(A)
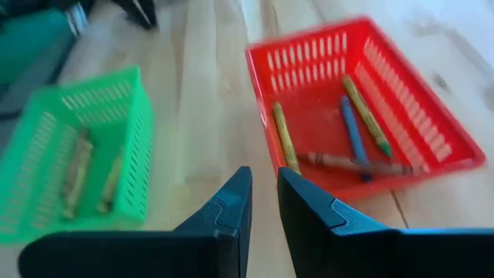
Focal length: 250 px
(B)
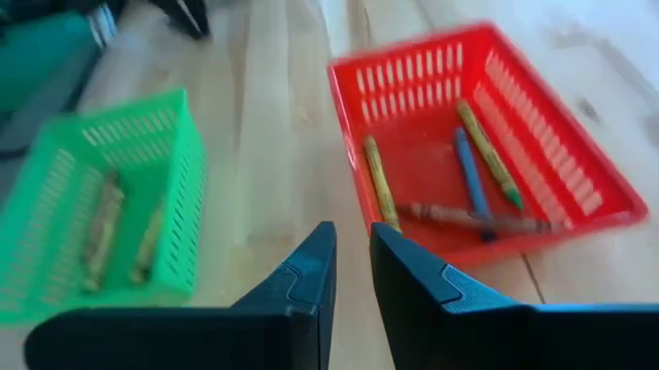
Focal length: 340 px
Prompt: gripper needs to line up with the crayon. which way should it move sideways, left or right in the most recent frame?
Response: Right.

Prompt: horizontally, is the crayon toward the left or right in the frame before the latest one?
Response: Right.

